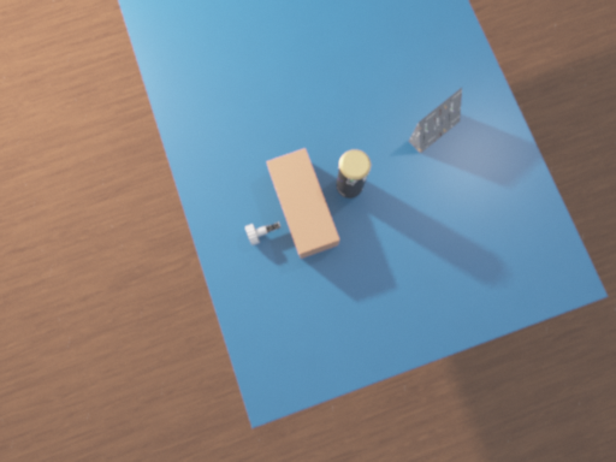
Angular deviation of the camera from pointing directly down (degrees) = 11
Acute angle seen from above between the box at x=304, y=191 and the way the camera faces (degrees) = 16
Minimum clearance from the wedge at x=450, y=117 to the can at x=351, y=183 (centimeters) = 12.5
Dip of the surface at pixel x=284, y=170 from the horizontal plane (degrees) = 0
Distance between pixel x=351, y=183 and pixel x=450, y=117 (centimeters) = 26.1
